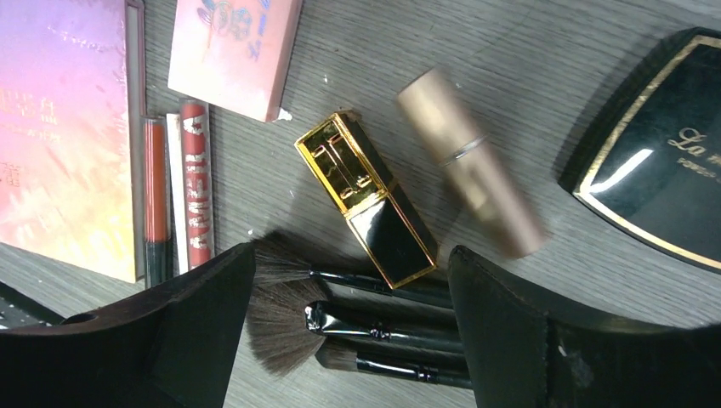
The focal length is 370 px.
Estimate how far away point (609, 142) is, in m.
0.125
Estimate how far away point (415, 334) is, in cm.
17.4
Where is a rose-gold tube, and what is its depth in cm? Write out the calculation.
Pixel: (449, 131)
Endpoints: (414, 80), (534, 251)
Size in the image = √((534 - 414)² + (251 - 80)²) = 209 px
True size ≈ 8.3 cm
Distance = focal length × true size / size in the image = 370 × 8.3 / 209 = 14.7 cm
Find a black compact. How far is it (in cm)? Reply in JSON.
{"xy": [642, 173], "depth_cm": 12.4}
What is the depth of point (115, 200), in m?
0.197
